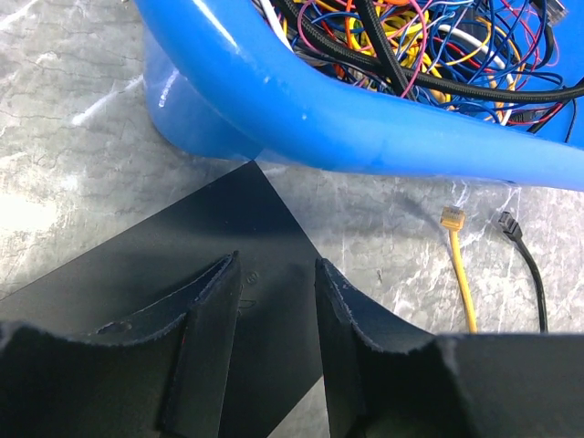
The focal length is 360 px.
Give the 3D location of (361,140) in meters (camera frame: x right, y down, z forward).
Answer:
(0.014, -0.016, 0.071)

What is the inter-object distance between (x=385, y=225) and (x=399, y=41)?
0.123 m

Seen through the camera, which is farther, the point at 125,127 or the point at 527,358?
the point at 125,127

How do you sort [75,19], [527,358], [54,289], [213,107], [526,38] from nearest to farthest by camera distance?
[527,358] < [213,107] < [54,289] < [75,19] < [526,38]

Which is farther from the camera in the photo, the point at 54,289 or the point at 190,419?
the point at 54,289

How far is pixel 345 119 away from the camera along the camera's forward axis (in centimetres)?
6.8

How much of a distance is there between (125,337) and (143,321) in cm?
1.4

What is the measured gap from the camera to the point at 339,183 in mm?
236

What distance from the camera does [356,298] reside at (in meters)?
0.097

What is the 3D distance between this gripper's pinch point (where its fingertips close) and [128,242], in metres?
0.063

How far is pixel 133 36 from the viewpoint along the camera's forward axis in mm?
170

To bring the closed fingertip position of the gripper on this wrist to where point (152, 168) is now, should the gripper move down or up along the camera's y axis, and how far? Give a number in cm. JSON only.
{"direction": "up", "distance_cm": 4.3}

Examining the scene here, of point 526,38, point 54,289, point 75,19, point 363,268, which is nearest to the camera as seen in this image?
point 54,289

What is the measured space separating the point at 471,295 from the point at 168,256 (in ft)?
0.878

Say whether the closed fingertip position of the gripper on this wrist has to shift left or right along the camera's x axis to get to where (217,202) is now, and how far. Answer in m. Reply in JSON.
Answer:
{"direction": "left", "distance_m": 0.030}

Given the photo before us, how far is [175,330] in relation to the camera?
73 millimetres

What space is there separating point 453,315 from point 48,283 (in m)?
0.284

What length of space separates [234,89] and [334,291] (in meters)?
0.065

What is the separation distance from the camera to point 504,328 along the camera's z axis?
13.36 inches

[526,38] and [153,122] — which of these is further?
[526,38]

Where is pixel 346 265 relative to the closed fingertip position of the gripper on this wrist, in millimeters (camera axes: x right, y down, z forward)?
(42, 11, 84)

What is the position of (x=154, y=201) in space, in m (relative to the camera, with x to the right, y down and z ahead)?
(-0.064, -0.010, 0.169)

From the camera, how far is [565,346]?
33 millimetres

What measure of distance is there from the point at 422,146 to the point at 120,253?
124 mm

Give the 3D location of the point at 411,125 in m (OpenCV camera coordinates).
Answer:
(0.027, -0.021, 0.079)

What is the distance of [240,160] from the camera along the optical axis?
0.191 meters

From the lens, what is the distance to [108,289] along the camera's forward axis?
0.143m
